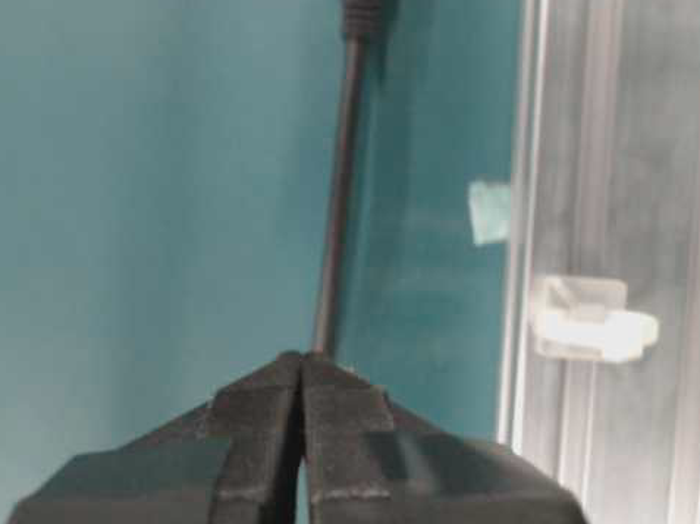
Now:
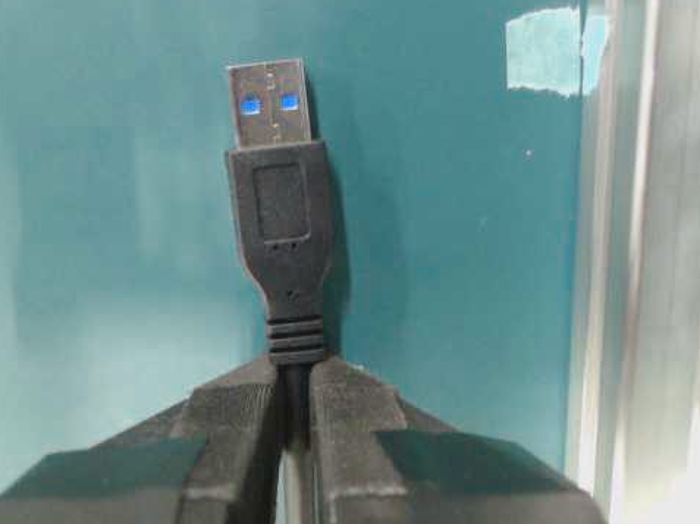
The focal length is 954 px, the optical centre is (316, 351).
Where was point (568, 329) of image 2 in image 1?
[519, 32]
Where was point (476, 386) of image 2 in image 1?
[462, 72]
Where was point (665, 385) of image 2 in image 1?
[567, 10]
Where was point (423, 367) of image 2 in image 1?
[430, 56]
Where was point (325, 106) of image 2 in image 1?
out of view
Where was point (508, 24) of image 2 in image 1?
out of view
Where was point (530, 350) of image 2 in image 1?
[496, 49]
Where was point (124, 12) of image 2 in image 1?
out of view
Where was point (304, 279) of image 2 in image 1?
out of view
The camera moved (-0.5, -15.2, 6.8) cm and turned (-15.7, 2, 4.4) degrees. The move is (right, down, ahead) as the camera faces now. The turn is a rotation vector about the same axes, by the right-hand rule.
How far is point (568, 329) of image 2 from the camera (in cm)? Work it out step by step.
Match in image 1: (519, 32)
Lens distortion: small
With the camera's turn undone = (519, 32) rotated by (15.7, -2, -4.4) degrees = (472, -310)
Disparity in y = -310 - 329 = -639 px
Pixels from centre = -310 - 351 = -661 px
Depth = (focal length · move down - pixels from centre · move ahead) / disparity = (954 · (-15.2) - (-661) · 6.8) / (-639) = (-14500.8 - (-4494.8)) / (-639) = -10006 / (-639) = 15.7 cm
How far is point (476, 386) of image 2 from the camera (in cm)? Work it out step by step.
Match in image 1: (462, 72)
Lens distortion: small
With the camera's turn undone = (462, 72) rotated by (15.7, -2, -4.4) degrees = (409, -254)
Disparity in y = -254 - 386 = -640 px
Pixels from centre = -254 - 351 = -605 px
Depth = (focal length · move down - pixels from centre · move ahead) / disparity = (954 · (-15.2) - (-605) · 6.8) / (-640) = (-14500.8 - (-4114)) / (-640) = -10386.8 / (-640) = 16.2 cm
